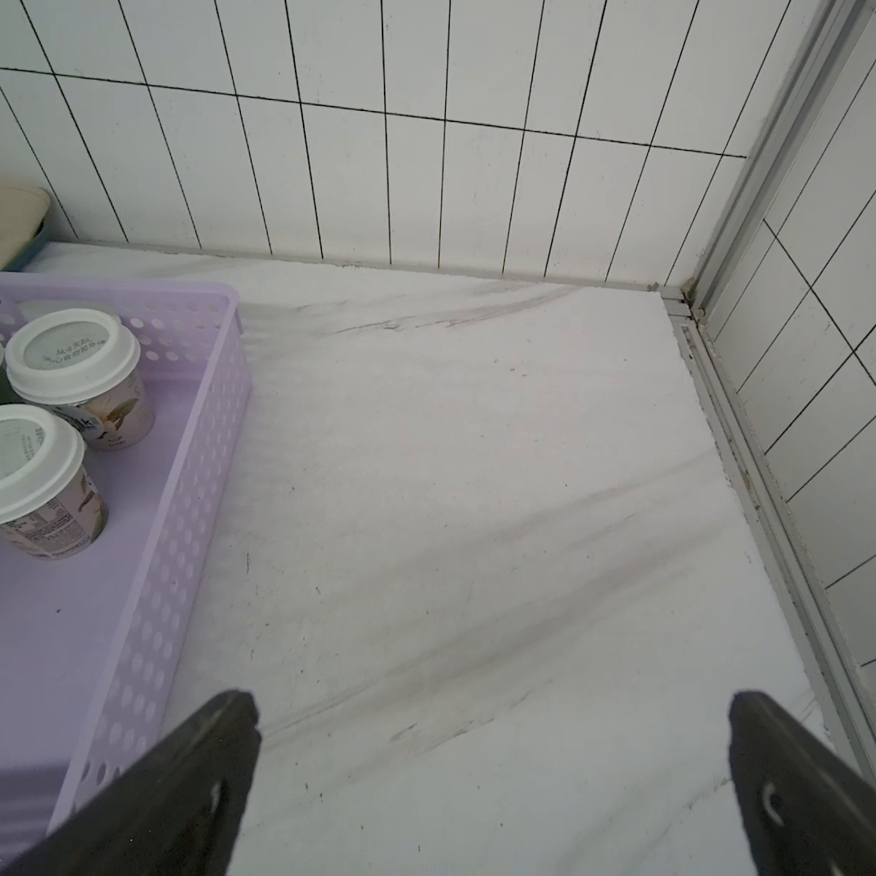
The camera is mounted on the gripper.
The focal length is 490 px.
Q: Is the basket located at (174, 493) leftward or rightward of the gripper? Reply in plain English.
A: Confirmed: left.
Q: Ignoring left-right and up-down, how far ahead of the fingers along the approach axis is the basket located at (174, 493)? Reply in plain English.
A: 16.5 centimeters ahead.
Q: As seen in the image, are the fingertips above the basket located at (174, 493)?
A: No.
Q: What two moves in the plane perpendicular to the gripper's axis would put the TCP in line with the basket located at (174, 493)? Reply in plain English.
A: Move the gripper 17.8 centimeters to the left and 5.8 centimeters down.
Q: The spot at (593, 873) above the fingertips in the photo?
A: No.
